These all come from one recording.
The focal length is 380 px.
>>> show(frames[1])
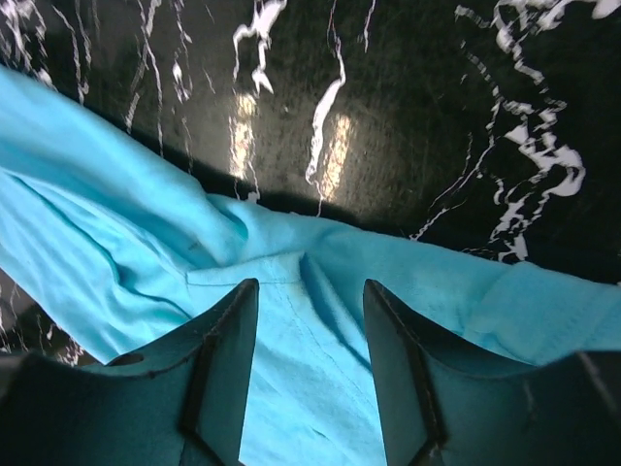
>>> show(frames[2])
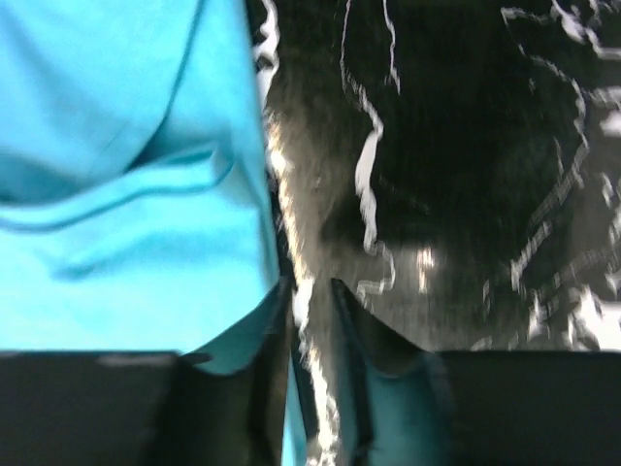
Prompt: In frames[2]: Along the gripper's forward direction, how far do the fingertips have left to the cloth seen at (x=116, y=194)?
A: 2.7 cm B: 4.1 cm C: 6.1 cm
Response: A

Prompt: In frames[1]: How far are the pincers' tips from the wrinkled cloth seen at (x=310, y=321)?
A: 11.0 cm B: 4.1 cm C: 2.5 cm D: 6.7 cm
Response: C

